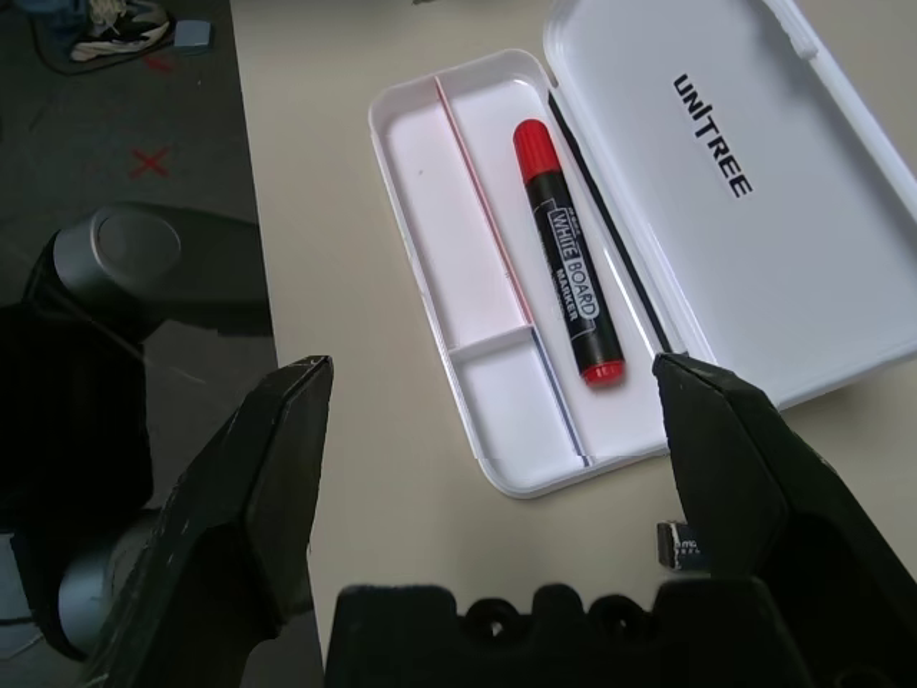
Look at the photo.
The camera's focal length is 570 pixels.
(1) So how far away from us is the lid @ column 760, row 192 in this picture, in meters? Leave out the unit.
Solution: 0.189
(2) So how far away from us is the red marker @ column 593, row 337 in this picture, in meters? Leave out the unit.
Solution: 0.220
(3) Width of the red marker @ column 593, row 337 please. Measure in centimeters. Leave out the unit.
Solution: 1.7
